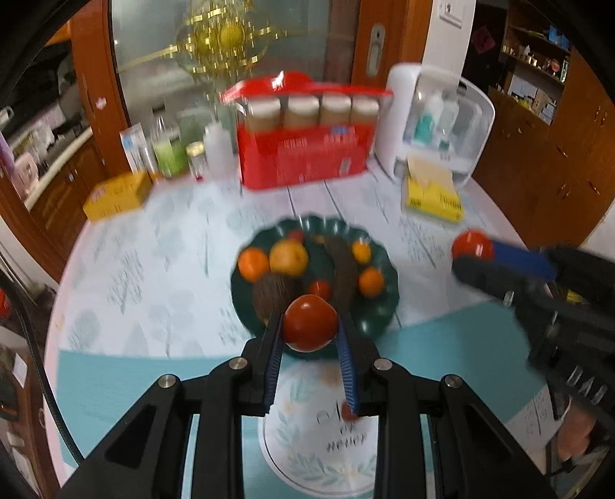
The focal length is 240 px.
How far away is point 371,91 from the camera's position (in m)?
0.359

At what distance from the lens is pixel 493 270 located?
3.50 inches

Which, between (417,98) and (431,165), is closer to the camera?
(417,98)

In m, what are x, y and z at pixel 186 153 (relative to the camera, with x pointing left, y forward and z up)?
(0.287, 0.471, 0.256)

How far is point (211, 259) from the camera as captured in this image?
14.57 inches

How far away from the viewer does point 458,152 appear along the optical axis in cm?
43.2

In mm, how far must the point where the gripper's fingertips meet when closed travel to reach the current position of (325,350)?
166

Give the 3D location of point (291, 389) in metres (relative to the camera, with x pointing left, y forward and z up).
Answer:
(0.019, 0.263, -0.160)

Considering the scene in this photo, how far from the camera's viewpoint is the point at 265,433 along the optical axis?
0.225m

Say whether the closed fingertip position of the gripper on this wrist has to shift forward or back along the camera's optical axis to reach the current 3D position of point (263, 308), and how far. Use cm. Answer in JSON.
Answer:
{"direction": "forward", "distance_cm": 14.6}

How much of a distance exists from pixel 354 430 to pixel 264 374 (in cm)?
24.1

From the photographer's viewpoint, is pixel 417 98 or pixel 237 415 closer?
pixel 237 415

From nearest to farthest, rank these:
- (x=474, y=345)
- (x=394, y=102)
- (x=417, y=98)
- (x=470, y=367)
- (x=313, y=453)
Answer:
(x=313, y=453) < (x=470, y=367) < (x=474, y=345) < (x=417, y=98) < (x=394, y=102)

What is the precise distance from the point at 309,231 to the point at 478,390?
388mm

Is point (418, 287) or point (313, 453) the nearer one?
point (313, 453)

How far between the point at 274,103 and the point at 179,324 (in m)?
0.378

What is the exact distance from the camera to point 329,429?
0.232 meters

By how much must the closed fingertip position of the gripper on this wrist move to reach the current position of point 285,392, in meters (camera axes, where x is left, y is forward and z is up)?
(0.025, 0.129, -0.128)

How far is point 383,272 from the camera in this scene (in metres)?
0.350

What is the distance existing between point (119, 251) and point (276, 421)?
1.381 feet

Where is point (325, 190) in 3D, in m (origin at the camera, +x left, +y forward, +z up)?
(-0.041, 0.489, 0.150)

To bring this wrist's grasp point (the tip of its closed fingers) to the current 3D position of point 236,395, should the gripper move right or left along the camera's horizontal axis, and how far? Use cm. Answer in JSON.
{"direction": "left", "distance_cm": 2.3}

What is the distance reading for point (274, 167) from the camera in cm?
42.3

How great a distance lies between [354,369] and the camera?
81mm

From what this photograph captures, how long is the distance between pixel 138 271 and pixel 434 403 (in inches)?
17.53

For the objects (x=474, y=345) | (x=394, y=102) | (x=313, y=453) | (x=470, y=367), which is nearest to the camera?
(x=313, y=453)

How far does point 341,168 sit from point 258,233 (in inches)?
9.78
